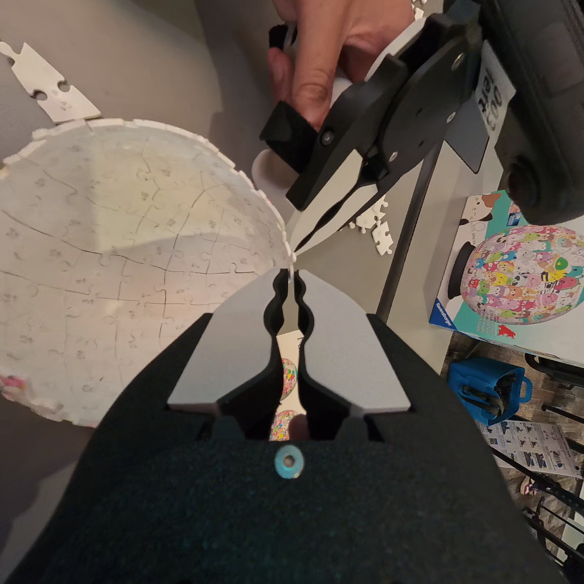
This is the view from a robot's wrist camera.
Question: The spot at pixel (374, 287) vs the spot at pixel (548, 471): is the first one farther from the camera?
Answer: no

Question: Give the depth of the spot at pixel (45, 181) relative to the camera. (in centimetres) Leave out the unit.
Answer: 9.6

Question: Please report the distance between the lens and the spot at pixel (471, 438). (in centimetres) Leave out the unit.
Answer: 5.7

Question: distance from camera to the spot at pixel (117, 280)? (in centimetres) Leave out the unit.
Answer: 14.7

Question: In the actual world, the spot at pixel (357, 196) is how far from the spot at pixel (45, 181)? (in centimetres) Leave out the unit.
Answer: 15.5

Question: Now find how far the spot at pixel (117, 280) is from the spot at pixel (374, 287). (in centimetres) Leave out the unit.
Answer: 24.7

